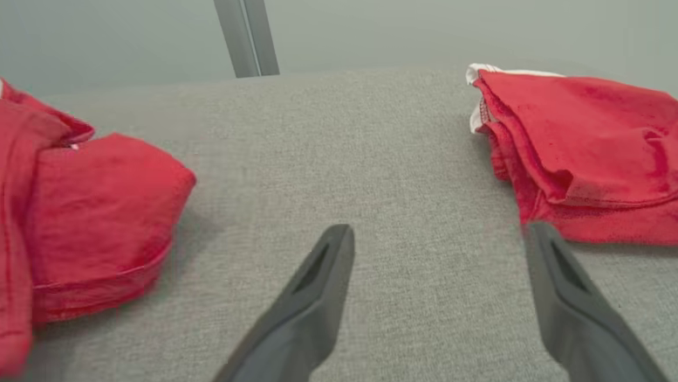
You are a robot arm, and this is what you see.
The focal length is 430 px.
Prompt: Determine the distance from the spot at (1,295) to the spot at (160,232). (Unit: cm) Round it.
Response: 6 cm.

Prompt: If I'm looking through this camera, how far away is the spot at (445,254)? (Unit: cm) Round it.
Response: 23 cm.

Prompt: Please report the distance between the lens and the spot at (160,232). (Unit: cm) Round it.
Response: 23 cm.

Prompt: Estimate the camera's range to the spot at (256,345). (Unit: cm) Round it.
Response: 8 cm.

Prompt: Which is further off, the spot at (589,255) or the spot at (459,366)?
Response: The spot at (589,255).

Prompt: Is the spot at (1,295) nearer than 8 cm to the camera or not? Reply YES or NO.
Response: NO.

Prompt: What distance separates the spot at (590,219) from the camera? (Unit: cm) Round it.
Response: 21 cm.

